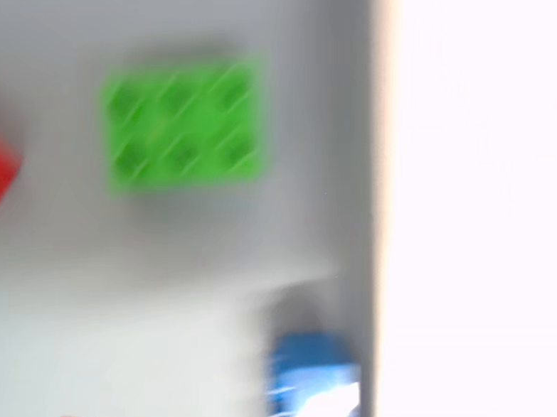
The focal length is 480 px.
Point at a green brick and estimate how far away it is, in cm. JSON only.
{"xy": [181, 115], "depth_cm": 14.6}
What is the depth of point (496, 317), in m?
0.173
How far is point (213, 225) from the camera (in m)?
0.176
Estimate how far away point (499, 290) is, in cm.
17.2
